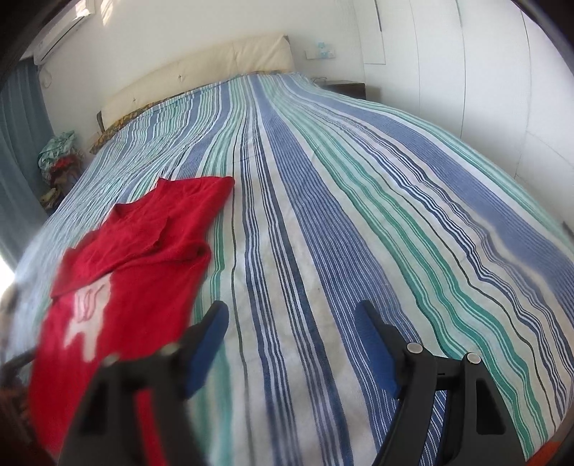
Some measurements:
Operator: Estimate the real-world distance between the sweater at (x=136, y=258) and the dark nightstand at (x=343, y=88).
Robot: Approximately 1700 millimetres.
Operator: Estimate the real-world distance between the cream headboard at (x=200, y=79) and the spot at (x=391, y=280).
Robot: Approximately 1761 millimetres.
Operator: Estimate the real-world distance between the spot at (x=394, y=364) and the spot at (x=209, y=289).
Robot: Approximately 180 millimetres.
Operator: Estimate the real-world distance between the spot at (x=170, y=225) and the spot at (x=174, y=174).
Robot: Approximately 215 millimetres.
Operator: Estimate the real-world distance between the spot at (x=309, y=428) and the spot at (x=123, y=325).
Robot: Approximately 204 millimetres.
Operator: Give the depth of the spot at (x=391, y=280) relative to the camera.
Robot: Approximately 180 millimetres.
